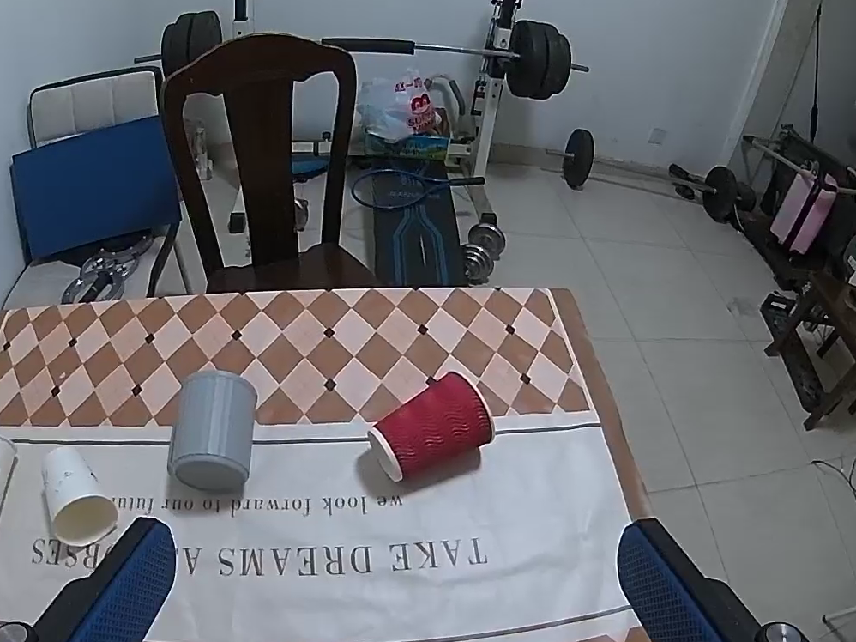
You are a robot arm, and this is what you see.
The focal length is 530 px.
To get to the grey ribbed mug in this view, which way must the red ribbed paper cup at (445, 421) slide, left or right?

Left

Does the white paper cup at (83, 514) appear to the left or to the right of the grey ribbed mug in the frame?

Left

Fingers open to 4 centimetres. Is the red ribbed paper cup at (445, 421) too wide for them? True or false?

True

